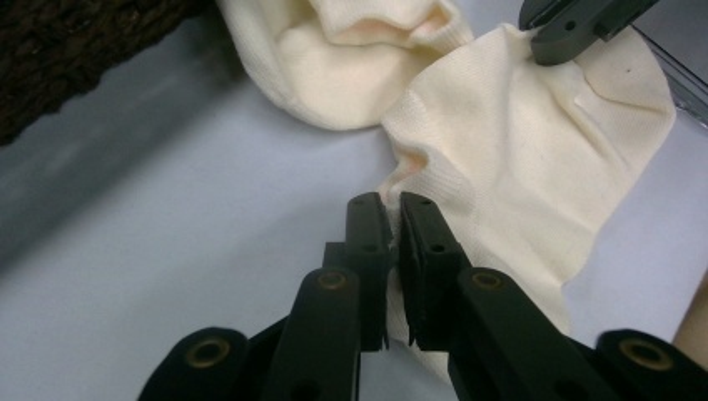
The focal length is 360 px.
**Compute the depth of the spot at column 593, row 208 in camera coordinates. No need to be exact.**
As far as I can tell, the spot at column 593, row 208 is 11cm from the camera.

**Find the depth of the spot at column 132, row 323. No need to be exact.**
The spot at column 132, row 323 appears at a camera distance of 10cm.

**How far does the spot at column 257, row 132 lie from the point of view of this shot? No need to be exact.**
From where the picture was taken, the spot at column 257, row 132 is about 12cm away.

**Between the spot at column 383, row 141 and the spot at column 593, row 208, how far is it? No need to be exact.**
The distance of the spot at column 593, row 208 from the spot at column 383, row 141 is about 7cm.

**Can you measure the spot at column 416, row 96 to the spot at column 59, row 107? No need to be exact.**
A string stretched from the spot at column 416, row 96 to the spot at column 59, row 107 would measure 11cm.

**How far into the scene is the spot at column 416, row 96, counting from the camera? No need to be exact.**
Seen from the camera, the spot at column 416, row 96 lies at a depth of 10cm.

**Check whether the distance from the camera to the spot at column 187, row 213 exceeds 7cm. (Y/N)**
Y

